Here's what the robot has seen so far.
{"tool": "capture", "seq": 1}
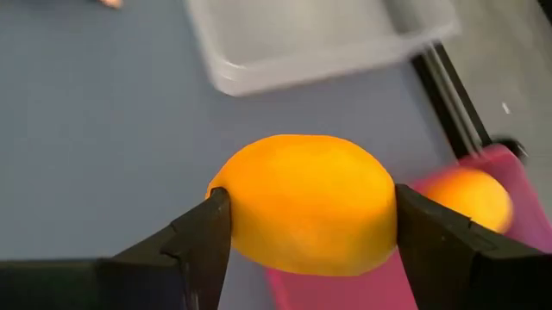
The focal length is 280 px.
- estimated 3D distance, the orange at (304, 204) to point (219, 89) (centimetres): 19.2
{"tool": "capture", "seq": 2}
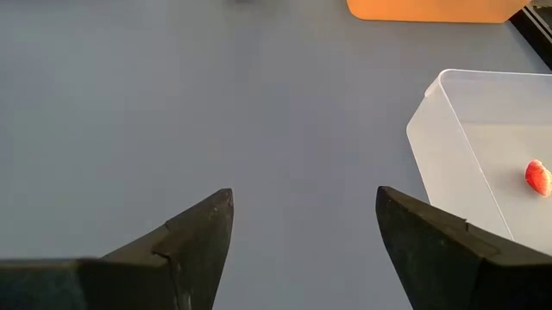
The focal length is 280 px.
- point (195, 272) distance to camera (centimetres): 6.9
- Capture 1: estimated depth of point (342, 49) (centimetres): 24.4
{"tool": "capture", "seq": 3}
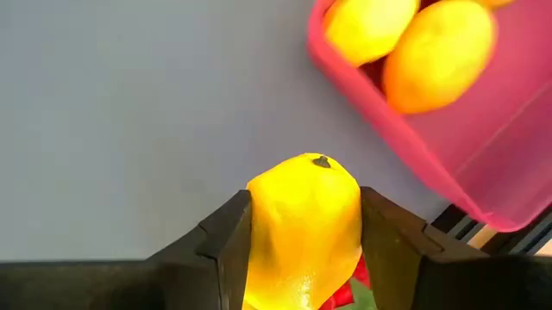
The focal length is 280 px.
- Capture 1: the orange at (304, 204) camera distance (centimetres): 9.5
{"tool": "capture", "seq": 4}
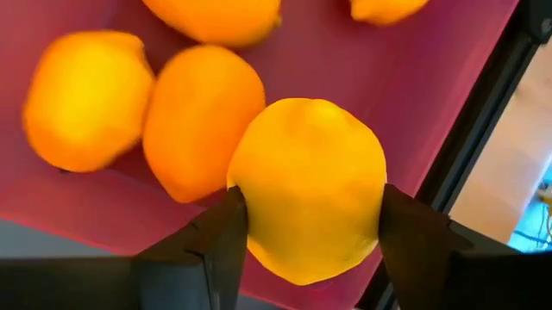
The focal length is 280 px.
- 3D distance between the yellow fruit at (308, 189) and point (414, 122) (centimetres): 11.1
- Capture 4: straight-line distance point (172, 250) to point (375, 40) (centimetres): 18.3
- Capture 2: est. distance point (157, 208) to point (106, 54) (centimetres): 17.6
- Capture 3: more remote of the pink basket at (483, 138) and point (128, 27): pink basket at (483, 138)
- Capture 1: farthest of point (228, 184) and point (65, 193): point (65, 193)
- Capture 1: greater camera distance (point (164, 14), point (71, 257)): point (164, 14)
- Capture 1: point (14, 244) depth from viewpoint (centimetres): 19.3
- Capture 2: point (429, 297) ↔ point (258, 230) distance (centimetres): 15.1
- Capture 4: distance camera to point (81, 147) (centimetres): 12.1
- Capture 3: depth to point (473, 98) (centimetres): 22.0
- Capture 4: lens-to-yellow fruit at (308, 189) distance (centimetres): 8.8
